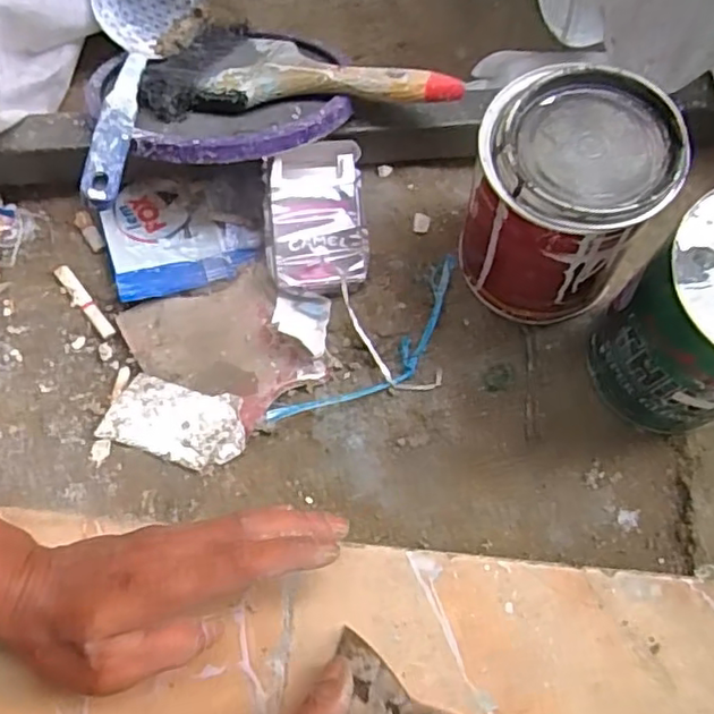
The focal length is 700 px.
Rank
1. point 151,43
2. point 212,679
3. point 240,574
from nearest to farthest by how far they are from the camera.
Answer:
point 240,574 < point 212,679 < point 151,43

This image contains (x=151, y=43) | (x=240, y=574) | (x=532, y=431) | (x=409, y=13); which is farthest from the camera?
(x=409, y=13)

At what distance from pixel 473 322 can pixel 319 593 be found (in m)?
0.201

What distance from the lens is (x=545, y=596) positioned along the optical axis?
1.324 feet

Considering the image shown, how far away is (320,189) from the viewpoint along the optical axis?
0.477m

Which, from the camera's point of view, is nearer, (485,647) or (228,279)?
(485,647)

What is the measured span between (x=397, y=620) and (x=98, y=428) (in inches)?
8.52

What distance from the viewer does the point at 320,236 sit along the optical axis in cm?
46.8

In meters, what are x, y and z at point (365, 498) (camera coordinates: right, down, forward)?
(0.005, 0.087, 0.432)

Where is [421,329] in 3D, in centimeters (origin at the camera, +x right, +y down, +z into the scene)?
(4.3, -1.8, 46.4)

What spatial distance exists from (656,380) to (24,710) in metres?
0.387

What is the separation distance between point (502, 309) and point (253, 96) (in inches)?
8.45

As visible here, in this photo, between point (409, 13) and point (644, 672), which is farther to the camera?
point (409, 13)

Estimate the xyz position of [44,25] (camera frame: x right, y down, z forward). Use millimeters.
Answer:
(-220, -234, 493)

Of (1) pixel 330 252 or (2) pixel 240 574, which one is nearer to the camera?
(2) pixel 240 574

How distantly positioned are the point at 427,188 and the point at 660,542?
0.925 feet

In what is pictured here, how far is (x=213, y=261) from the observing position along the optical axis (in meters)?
0.479

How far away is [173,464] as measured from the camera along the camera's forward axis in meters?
0.430

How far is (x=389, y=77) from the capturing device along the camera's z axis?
1.488 ft

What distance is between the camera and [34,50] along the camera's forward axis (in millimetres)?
505

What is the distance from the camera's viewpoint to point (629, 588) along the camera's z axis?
0.407 metres

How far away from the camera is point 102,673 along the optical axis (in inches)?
12.65

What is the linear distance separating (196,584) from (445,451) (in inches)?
7.08
